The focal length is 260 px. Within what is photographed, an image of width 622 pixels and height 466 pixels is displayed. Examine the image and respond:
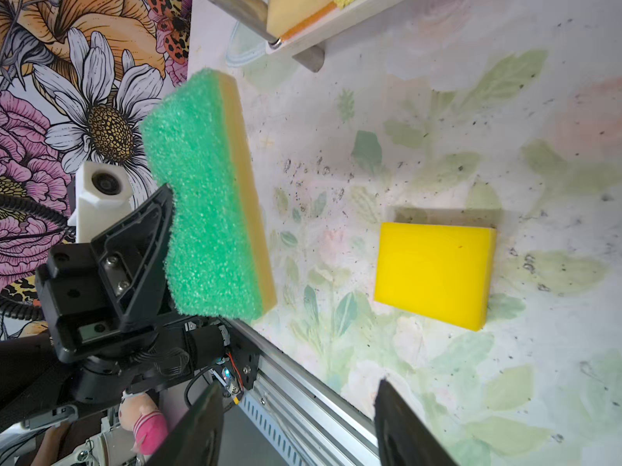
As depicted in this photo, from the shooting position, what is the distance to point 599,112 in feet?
0.58

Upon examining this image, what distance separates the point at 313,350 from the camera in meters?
0.33

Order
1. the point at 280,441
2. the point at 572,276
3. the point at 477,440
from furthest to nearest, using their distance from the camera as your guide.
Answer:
the point at 280,441 > the point at 477,440 > the point at 572,276

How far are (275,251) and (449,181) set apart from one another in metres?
0.23

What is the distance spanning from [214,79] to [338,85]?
0.722 ft

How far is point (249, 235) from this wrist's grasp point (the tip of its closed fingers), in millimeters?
72

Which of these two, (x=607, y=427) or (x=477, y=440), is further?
(x=477, y=440)

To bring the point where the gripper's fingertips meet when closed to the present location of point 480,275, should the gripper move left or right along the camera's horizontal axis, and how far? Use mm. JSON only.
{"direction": "right", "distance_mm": 126}

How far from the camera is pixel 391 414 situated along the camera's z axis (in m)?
0.08

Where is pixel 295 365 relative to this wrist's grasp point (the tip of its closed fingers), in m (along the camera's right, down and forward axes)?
(-0.018, 0.117, 0.260)

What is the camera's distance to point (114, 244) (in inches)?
6.64

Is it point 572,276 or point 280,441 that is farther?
point 280,441

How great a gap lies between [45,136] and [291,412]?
0.61m

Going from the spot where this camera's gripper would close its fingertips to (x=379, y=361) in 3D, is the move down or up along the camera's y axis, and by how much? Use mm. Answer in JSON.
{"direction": "down", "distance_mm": 71}

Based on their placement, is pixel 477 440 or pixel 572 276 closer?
pixel 572 276

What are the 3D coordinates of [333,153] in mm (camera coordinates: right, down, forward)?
(26, -86, 311)

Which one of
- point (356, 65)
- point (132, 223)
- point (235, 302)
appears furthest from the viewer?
point (356, 65)

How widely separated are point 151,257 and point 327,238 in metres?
0.20

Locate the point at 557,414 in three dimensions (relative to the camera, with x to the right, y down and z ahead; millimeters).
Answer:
(172, 118, 185)

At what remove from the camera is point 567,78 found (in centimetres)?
18.7

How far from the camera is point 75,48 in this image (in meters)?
0.47

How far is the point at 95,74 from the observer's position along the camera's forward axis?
0.49m

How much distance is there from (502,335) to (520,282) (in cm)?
4.1

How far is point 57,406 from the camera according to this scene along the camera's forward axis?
0.18 meters

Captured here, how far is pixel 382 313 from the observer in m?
0.27

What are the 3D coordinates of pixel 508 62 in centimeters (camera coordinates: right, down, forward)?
(14.7, -11.9, 20.8)

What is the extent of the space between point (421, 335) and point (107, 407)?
0.28m
